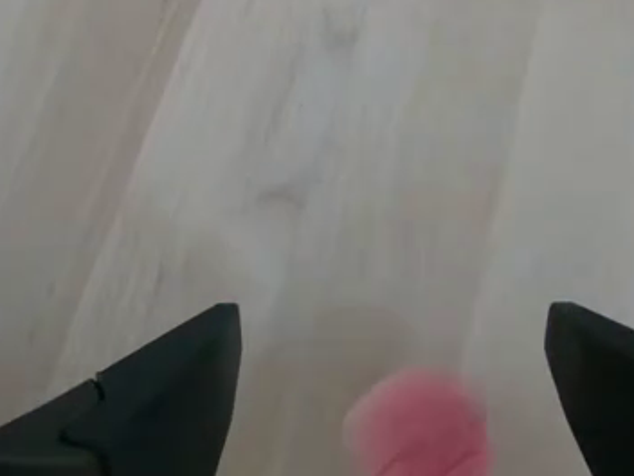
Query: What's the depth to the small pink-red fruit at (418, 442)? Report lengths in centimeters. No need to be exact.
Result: Around 12 cm.
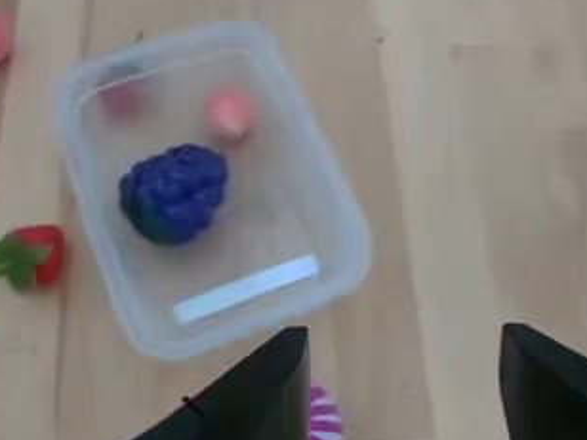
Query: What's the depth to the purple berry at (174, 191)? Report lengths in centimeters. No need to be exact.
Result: Around 31 cm.
